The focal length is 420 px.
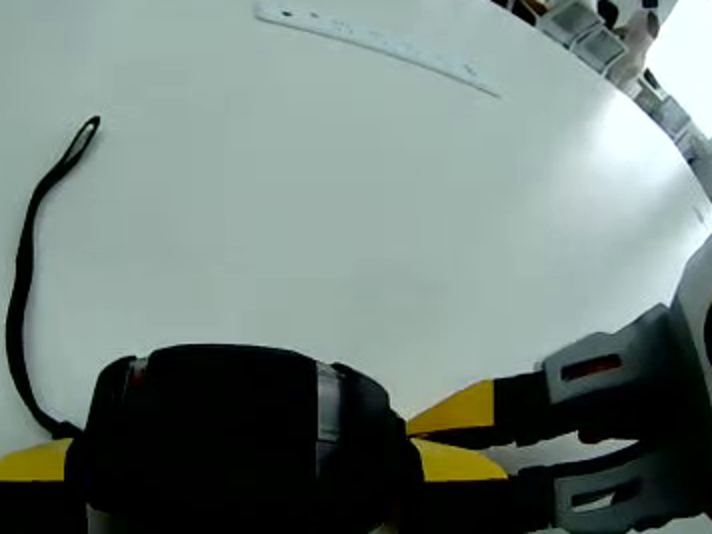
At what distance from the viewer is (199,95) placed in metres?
0.245

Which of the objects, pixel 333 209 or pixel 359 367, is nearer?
pixel 359 367

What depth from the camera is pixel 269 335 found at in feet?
0.598

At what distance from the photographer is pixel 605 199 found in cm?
46.0

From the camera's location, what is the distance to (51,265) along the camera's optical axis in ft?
0.489

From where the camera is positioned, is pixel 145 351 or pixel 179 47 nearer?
pixel 145 351

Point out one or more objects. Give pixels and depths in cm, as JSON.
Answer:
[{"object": "black tape measure", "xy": [229, 415], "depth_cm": 8.9}, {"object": "strap", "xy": [25, 269], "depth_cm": 13.8}]

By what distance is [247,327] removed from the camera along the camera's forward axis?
0.587 feet

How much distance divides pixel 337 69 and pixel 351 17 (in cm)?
14.3

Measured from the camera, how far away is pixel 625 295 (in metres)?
0.359

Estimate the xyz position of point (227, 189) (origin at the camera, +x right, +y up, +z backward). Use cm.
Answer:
(-6.8, 4.2, -21.4)

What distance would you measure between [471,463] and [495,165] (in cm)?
30.8

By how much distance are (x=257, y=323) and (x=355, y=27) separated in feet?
1.192

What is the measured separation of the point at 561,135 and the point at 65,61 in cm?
55.7

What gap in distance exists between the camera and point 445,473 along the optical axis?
0.312 feet

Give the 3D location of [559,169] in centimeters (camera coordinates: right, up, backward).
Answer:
(23.4, 10.3, -42.9)

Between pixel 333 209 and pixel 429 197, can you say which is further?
pixel 429 197

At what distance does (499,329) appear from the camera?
0.818 ft
